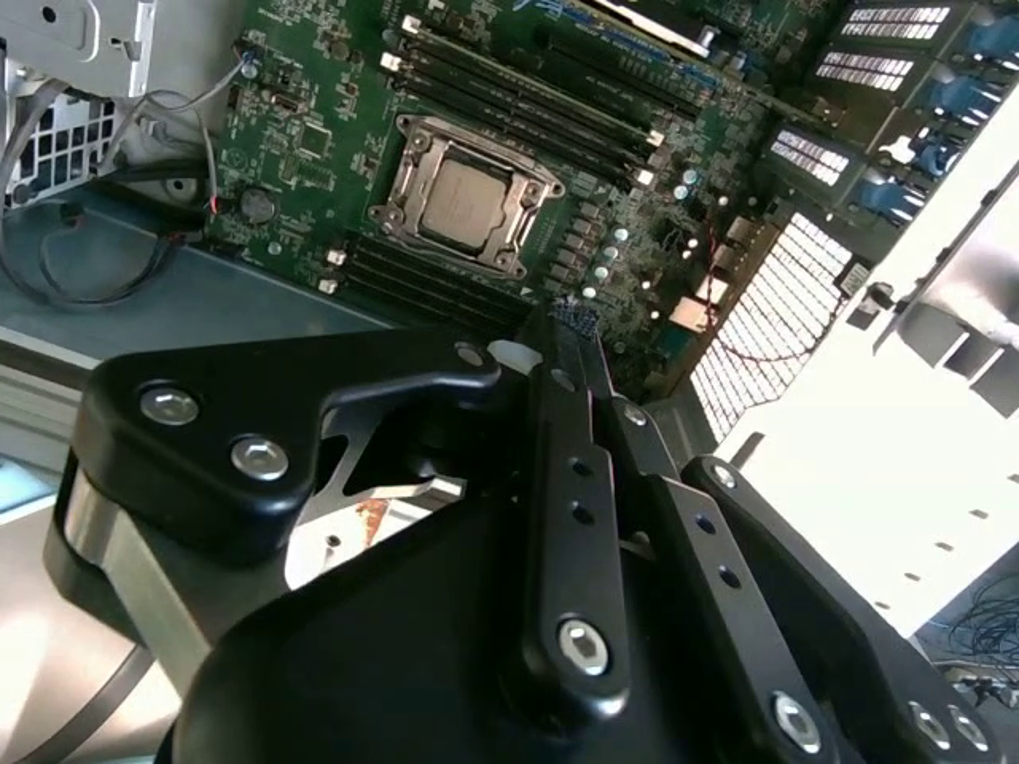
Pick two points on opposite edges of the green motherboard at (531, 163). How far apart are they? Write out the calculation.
Physical size: about 30.5 cm
Edges: (229, 114), (754, 199)
Size in pixels = sqrt((754 - 229)^2 + (199 - 114)^2) = 532 px
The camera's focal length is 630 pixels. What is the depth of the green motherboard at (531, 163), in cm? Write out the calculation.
Depth = focal length * physical size / size in pixels = 630 * 30.5 / 532 = 36.1 cm
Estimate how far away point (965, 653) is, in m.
1.869
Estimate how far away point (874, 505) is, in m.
0.509
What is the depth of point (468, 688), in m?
0.062
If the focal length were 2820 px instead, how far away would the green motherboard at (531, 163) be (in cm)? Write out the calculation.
Depth = focal length * physical size / size in pixels = 2820 * 30.5 / 532 = 161.7 cm
